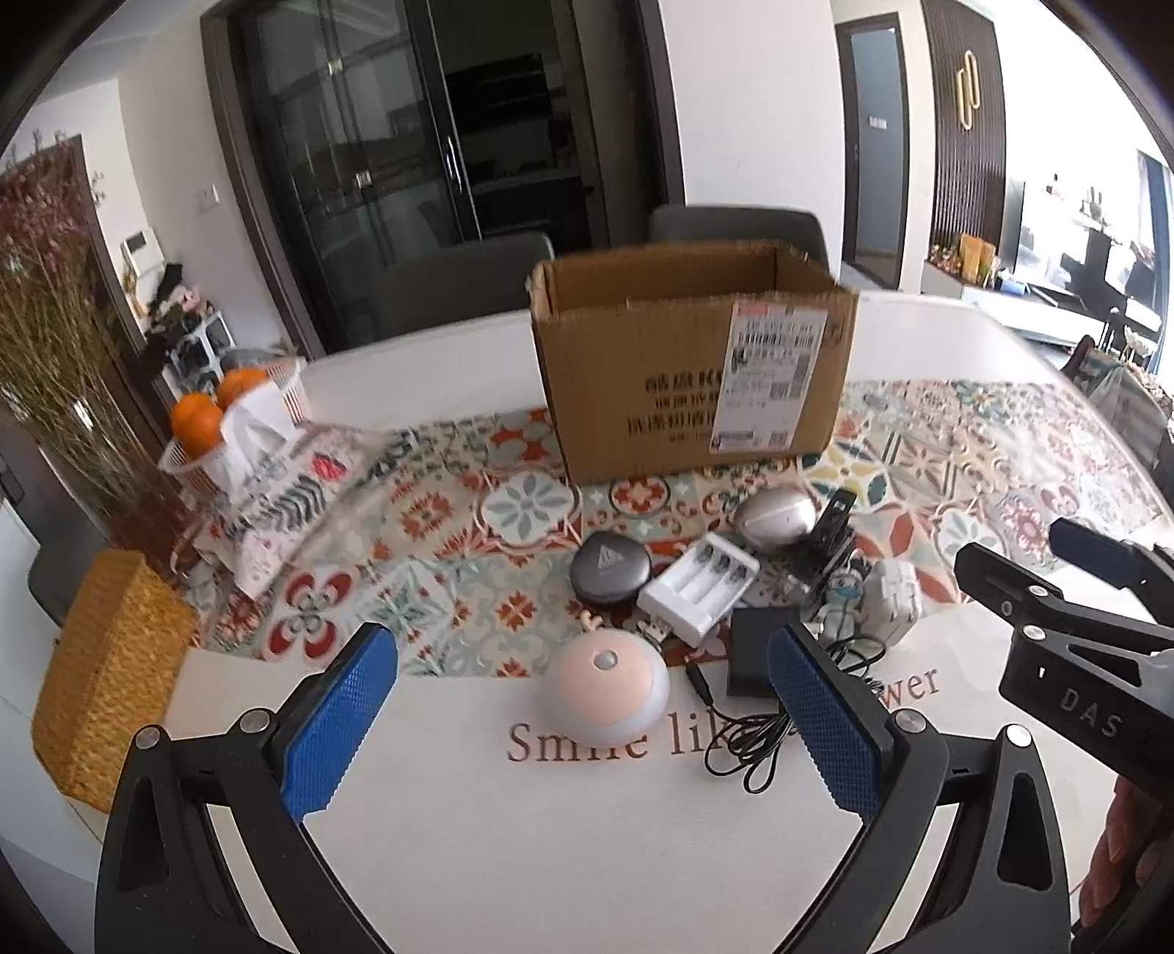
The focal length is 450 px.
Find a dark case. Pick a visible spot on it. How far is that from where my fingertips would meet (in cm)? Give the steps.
Where the fingertips would meet: at (581, 616), depth ≈ 13.1 cm
Dark case: at (610, 567), depth ≈ 28.8 cm
Ahead = object depth - fingertip depth = 28.8 - 13.1 = 15.7 cm
Right of the fingertips ≈ 1.8 cm
Down from the fingertips ≈ 0.9 cm
Straight-line distance = √(ahead² + right² + down²) = √(15.7² + 1.8² + 0.9²) = 15.8 cm
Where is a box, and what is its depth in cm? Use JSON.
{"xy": [690, 375], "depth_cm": 30.6}
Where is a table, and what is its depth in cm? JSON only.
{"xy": [514, 845], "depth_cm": 19.5}
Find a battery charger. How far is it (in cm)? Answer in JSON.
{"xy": [698, 588], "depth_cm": 28.3}
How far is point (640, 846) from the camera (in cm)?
18.7
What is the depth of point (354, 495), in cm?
42.4
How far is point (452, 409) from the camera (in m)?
0.507
